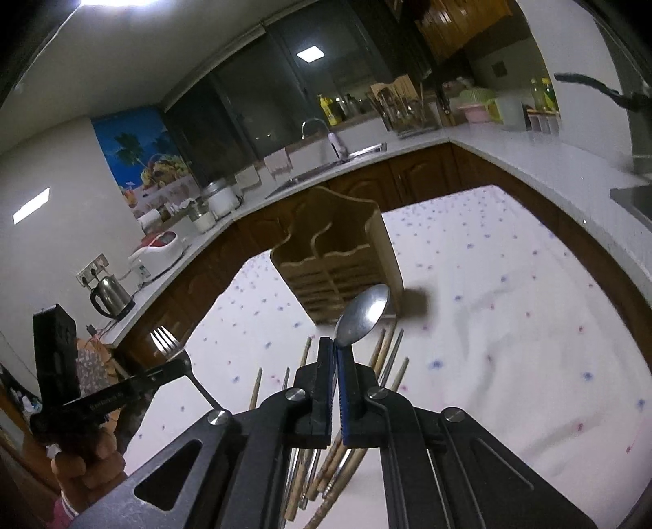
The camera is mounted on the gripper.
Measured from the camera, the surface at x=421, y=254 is 0.421 m away.
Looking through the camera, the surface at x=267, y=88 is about 1.601 m away.
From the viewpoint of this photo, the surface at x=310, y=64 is 1.427 m away.
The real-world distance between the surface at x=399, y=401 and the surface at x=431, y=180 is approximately 1.344 m.
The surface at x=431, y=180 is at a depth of 1.184 m.
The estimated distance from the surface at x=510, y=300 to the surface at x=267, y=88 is 2.241 m.
